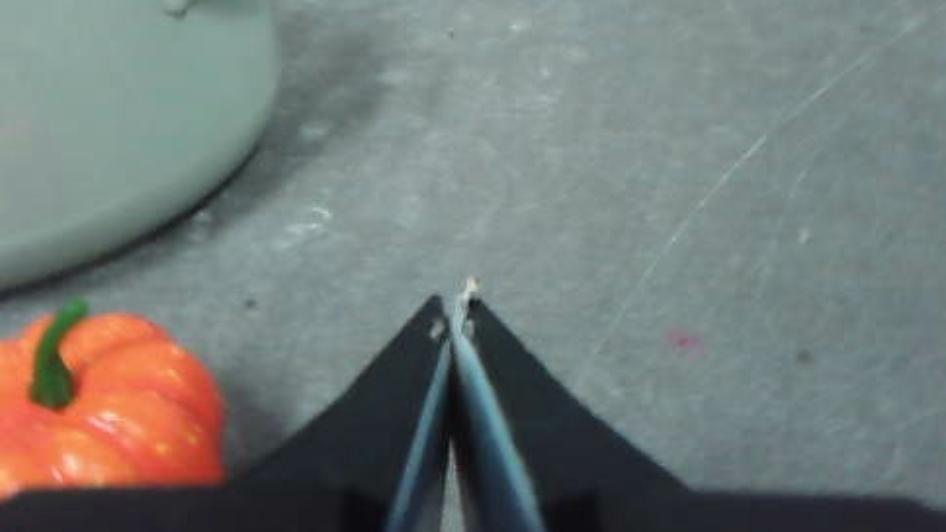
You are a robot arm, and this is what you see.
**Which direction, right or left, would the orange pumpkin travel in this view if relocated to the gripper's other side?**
right

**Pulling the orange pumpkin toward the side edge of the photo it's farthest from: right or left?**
right

